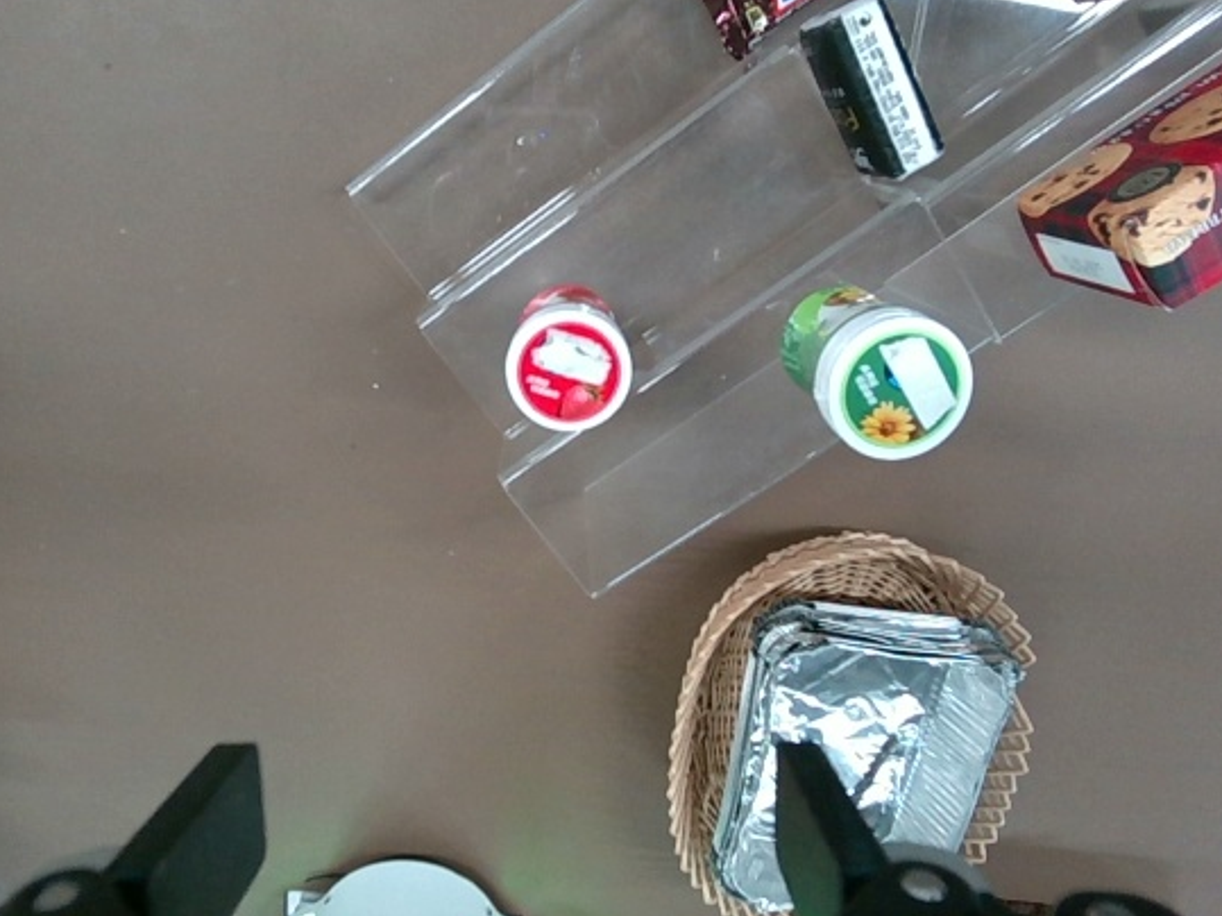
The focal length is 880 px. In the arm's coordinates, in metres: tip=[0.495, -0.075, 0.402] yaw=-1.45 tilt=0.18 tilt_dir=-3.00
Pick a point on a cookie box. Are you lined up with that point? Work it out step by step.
Cookie box: at (1173, 202)
Going straight down, the gripper lands at: (553, 402)
Offset right in the picture ≈ 0.217 m
Offset up in the picture ≈ 0.083 m
Picture right, in the arm's axes = (cos(yaw), sin(yaw)) = (cos(-1.45), sin(-1.45)) = (0.121, -0.993)
Picture up, in the arm's axes = (-sin(yaw), cos(yaw)) = (0.993, 0.121)
Move = offset right × picture right + offset up × picture up = 0.217 × (0.121, -0.993) + 0.083 × (0.993, 0.121) = (0.109, -0.205) m
New position = tip + move = (0.495, -0.075) + (0.109, -0.205) = (0.604, -0.280) m
Distance to move = √(0.109² + (-0.205)²) = 0.232 m
Lined up (within 0.02 m)? 0.232 ≥ 0.02, so no
